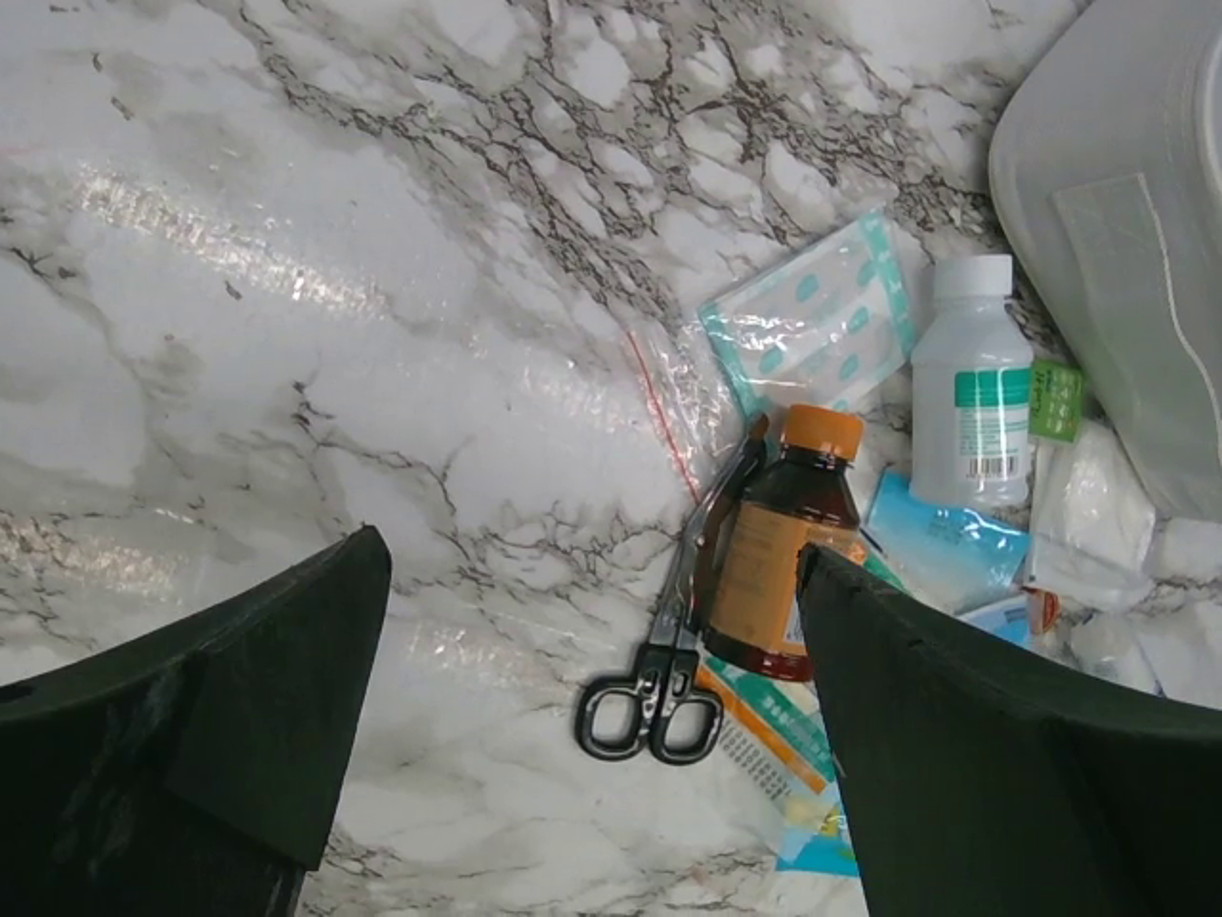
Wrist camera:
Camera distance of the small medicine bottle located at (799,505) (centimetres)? 26.5
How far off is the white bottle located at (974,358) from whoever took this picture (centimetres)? 28.8
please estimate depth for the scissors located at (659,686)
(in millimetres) 291
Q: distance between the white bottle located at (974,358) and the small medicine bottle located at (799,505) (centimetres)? 9.5
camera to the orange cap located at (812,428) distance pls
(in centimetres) 27.2
